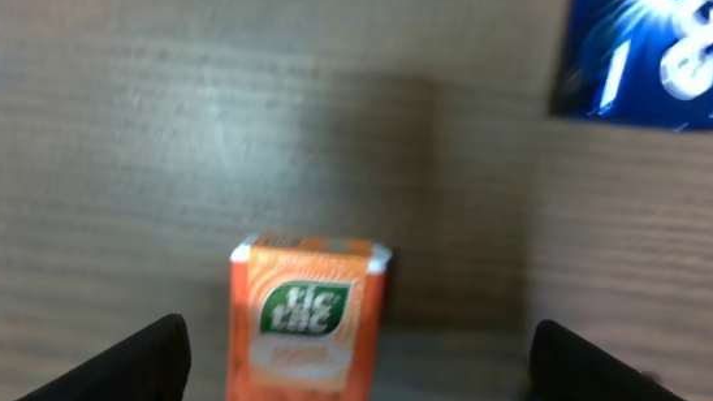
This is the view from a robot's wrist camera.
Prompt: Checking: how far is the surface at [538, 184] from my camera right now in inches? Leave out the unit.
Response: 4.7

Prompt: Can you see whether the surface at [653, 391] or the surface at [116, 129] is farther from the camera?
Response: surface at [116, 129]

Prompt: Camera-to-surface at [121, 380] range in inches? Leave out the unit.
Response: 3.0

Prompt: What's the distance from my viewpoint to the surface at [104, 261] in inches? Leave out the unit.
Response: 4.5

Prompt: Give the 3D distance separating the surface at [116, 129] and the surface at [653, 391]. (Unit: inches) Leave out the unit.
Response: 5.0

Prompt: How far would I have to move to get from the surface at [82, 125] to the surface at [538, 184] in a straight line in inches? Leave out the unit.
Response: 4.9

Prompt: The surface at [82, 125] is less than 2.8 inches from camera, true? (yes/no)
Response: no

Prompt: If I'm looking through this camera, how far away is the surface at [649, 69] in inches? Leave out the unit.
Response: 4.0

